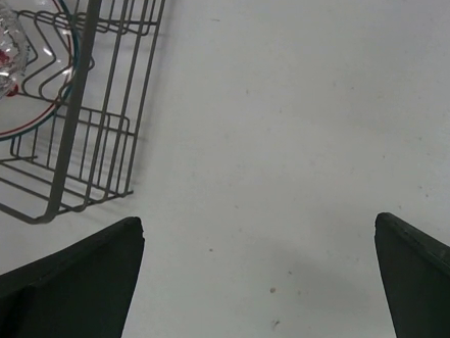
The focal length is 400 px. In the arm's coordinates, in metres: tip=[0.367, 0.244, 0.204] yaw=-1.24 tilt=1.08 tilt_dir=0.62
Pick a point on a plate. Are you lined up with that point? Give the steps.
Plate: pixel (6, 116)
Going straight down, the gripper lands at: (375, 223)
Error right in the image ≈ -0.366 m
Error up in the image ≈ 0.115 m
Image right, in the arm's axes = (cos(yaw), sin(yaw)) = (cos(-1.24), sin(-1.24)) = (0.325, -0.946)
Image up, in the arm's axes = (-sin(yaw), cos(yaw)) = (0.946, 0.325)
Move = error right × image right + error up × image up = -0.366 × (0.325, -0.946) + 0.115 × (0.946, 0.325) = (-0.010, 0.384) m
New position = tip + move = (0.367, 0.244) + (-0.010, 0.384) = (0.357, 0.628) m
Length of the move = √((-0.010)² + 0.384²) = 0.384 m
Lined up (within 0.02 m)? 0.384 ≥ 0.02, so no
